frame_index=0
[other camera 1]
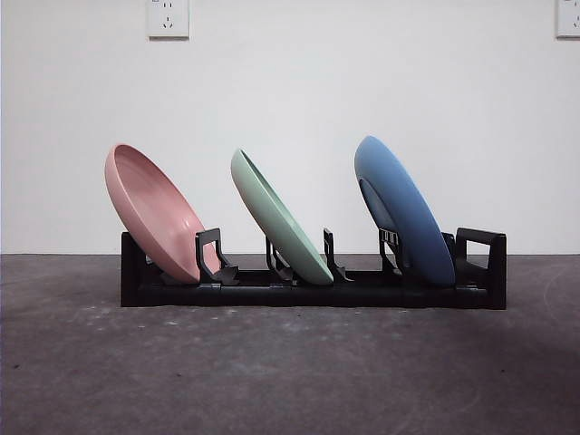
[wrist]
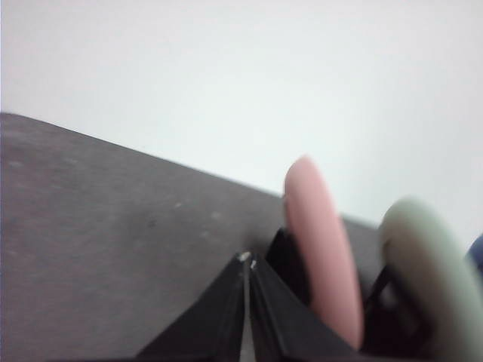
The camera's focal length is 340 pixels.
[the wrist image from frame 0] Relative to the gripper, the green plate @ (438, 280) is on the right.
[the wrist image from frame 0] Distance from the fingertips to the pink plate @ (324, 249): 17.0 cm.
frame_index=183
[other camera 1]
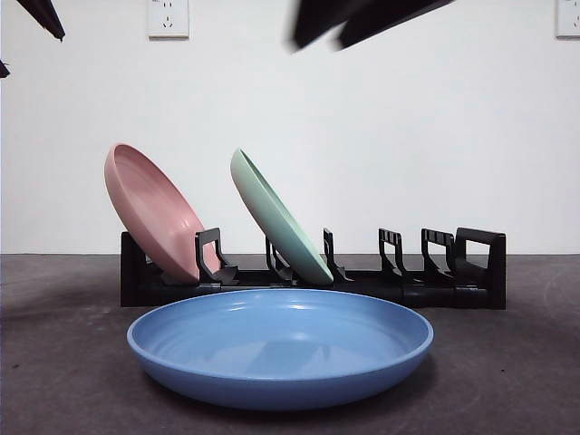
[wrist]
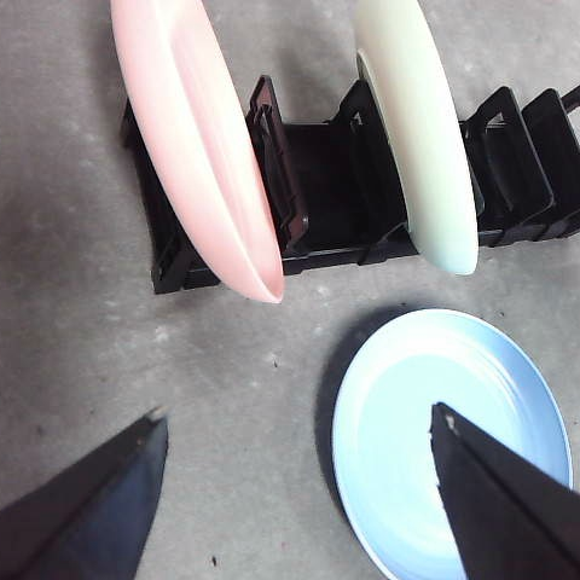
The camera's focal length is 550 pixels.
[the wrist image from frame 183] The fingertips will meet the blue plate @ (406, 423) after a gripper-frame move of 7.5 cm right, 15.7 cm down and 23.2 cm forward.
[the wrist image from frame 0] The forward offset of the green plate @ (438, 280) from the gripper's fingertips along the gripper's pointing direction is 16.9 cm.
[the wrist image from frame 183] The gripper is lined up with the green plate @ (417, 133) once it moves 6.0 cm right and 4.7 cm up.
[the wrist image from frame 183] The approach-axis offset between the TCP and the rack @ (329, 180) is 32.2 cm.
